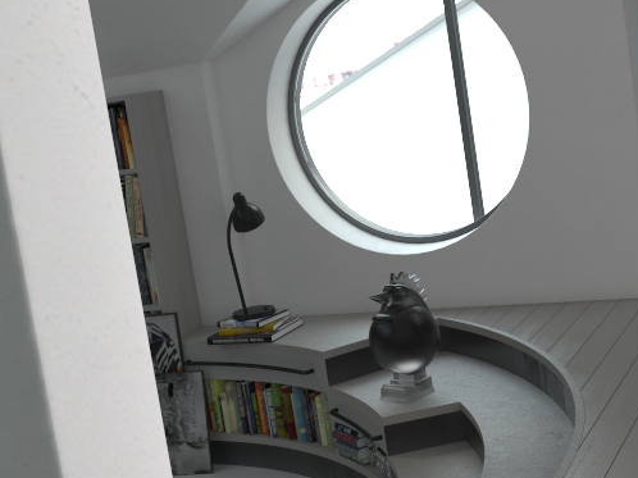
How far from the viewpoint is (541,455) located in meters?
4.12

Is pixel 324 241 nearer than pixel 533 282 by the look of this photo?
No

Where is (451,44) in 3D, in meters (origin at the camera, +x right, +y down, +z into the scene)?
(2.73, -4.02, 23.38)

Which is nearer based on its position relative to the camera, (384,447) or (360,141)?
(384,447)

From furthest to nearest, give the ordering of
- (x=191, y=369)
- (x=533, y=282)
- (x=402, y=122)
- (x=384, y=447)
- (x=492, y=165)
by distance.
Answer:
(x=492, y=165)
(x=402, y=122)
(x=191, y=369)
(x=533, y=282)
(x=384, y=447)

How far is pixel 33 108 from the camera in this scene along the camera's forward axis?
100 centimetres

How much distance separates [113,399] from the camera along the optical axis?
1069mm

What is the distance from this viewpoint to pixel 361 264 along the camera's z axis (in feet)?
20.2

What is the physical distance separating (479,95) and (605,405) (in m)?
39.3

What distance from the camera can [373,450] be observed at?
17.1 feet

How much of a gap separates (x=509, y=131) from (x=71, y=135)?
42195 millimetres

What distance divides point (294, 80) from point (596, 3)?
70.9 inches

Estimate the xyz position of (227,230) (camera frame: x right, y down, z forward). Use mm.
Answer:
(-475, -47, 5876)

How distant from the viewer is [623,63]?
211 inches

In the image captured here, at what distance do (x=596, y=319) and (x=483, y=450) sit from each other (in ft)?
3.55

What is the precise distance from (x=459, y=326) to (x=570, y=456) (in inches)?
81.5

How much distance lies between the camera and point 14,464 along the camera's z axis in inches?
37.2

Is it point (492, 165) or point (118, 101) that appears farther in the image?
point (492, 165)

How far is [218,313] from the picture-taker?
645 centimetres

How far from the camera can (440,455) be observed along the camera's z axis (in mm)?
4794

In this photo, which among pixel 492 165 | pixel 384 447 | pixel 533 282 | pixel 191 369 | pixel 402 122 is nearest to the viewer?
pixel 384 447

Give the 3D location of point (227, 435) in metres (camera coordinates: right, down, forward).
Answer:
(-0.49, 1.06, 6.14)

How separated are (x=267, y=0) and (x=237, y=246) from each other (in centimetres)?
142
